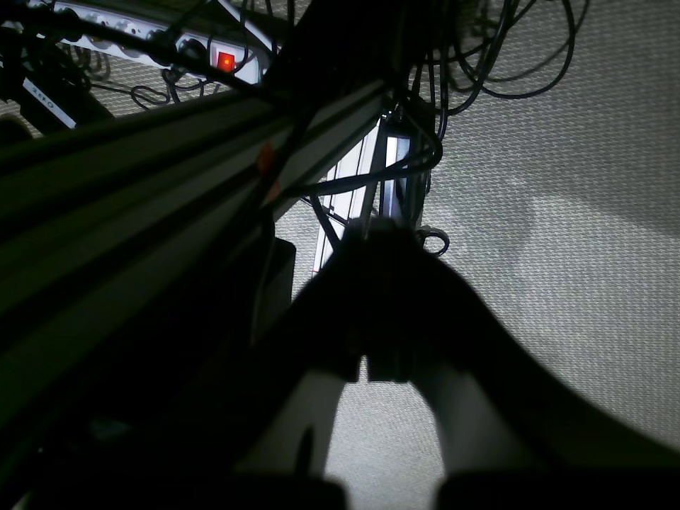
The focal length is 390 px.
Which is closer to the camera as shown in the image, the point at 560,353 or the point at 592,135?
the point at 592,135

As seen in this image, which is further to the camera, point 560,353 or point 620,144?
point 560,353

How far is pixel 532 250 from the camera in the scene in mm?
452

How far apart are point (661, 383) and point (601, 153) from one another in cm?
35.5

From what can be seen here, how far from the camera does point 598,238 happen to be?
422 millimetres

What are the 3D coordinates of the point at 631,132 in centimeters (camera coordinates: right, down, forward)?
(29.8, -12.6, 36.3)

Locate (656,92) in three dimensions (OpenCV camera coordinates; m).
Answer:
(0.308, -0.158, 0.342)

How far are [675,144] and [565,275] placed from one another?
18.0 cm

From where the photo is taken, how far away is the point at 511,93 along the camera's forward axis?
0.379 meters

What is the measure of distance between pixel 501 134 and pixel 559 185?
0.088 m

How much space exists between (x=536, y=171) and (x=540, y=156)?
0.66 inches

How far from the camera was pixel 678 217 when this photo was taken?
386mm

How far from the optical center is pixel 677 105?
0.341 m

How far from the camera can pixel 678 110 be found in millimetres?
343

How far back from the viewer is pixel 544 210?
16.75 inches

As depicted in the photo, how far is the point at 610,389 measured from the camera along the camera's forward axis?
52.6 cm

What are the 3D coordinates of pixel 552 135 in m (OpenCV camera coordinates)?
(0.225, -0.127, 0.387)

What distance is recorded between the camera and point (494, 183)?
42.8 centimetres

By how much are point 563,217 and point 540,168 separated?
0.216ft

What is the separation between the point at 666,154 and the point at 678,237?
10.1 centimetres
